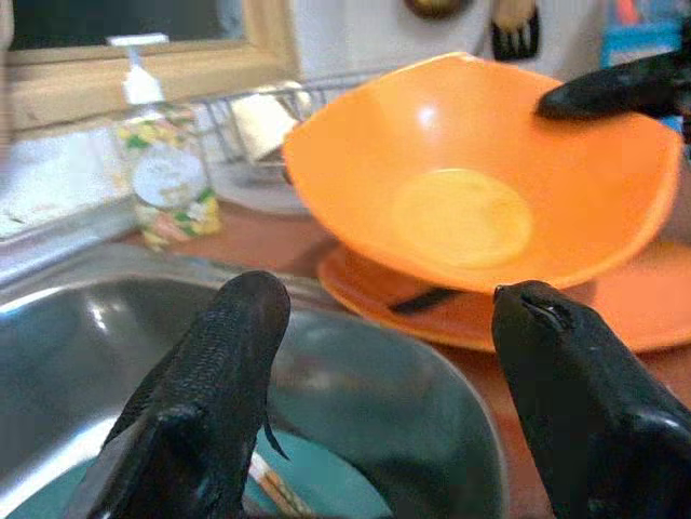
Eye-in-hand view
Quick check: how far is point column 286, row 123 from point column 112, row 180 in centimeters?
20.3
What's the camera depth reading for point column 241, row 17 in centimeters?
68.7
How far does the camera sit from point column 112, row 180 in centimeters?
48.0
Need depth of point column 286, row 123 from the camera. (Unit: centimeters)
51.6
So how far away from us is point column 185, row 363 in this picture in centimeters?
6.5
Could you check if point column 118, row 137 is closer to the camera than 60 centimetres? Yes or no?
yes
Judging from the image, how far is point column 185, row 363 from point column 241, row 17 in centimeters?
75.5
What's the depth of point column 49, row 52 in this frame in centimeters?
46.7
